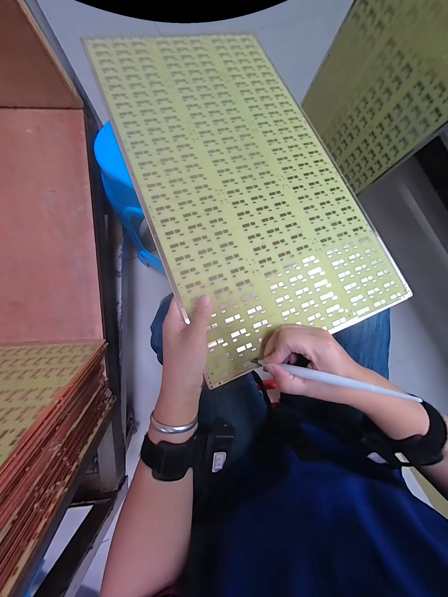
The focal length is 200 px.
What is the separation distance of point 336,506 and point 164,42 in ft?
2.316

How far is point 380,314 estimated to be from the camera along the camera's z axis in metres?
0.299

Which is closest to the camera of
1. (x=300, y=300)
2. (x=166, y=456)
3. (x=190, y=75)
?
(x=166, y=456)

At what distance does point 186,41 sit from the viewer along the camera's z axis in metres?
0.364

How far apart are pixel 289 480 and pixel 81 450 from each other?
310 mm

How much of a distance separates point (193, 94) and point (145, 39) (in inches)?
5.69

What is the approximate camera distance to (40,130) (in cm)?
35.9

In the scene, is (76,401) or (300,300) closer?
(300,300)

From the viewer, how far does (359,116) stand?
1.557 feet

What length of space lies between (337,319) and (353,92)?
1.852 feet

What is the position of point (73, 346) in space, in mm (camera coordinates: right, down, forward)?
(-291, 92, 386)

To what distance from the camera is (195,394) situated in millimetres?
233

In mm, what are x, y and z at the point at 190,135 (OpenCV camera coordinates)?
(-52, -255, 311)

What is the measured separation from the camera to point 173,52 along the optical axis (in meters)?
0.351

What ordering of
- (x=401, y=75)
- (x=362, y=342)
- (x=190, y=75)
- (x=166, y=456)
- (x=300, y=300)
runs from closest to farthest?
(x=166, y=456)
(x=300, y=300)
(x=362, y=342)
(x=190, y=75)
(x=401, y=75)

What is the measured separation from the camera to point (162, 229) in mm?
266

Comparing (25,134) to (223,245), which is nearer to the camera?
(223,245)

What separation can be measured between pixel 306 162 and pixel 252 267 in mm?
214

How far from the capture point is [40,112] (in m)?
0.358

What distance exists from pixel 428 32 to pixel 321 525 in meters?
0.735

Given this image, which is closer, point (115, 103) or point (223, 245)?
point (223, 245)

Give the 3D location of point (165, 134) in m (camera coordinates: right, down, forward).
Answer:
(-0.089, -0.249, 0.303)

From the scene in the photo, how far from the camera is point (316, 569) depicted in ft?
0.523
